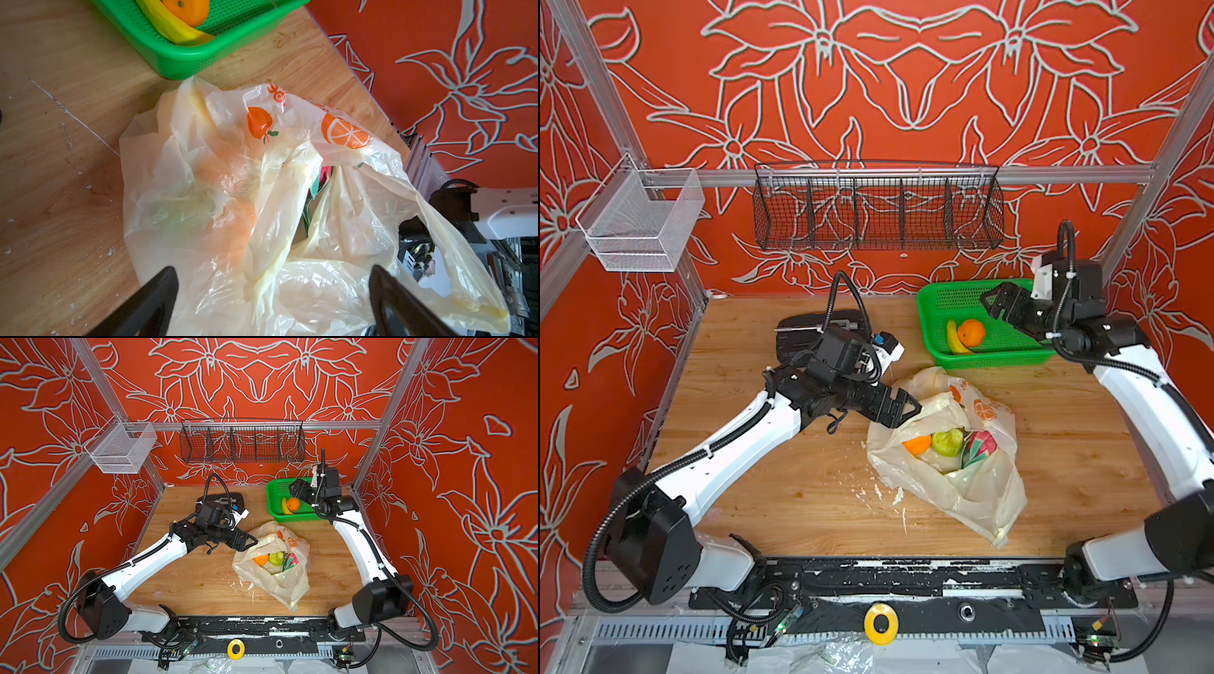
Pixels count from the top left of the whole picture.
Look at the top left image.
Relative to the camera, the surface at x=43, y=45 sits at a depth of 9.9 inches.
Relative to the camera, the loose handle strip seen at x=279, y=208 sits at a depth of 5.7 inches.
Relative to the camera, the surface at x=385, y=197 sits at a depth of 10.8 inches.
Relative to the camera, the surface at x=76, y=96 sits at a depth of 9.9 inches.
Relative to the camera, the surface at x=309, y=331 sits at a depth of 7.5 inches.
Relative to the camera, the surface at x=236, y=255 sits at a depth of 7.4 inches.
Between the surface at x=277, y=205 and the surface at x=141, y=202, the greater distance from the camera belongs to the surface at x=141, y=202.
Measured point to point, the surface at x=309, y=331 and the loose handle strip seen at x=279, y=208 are 5.2 inches apart.
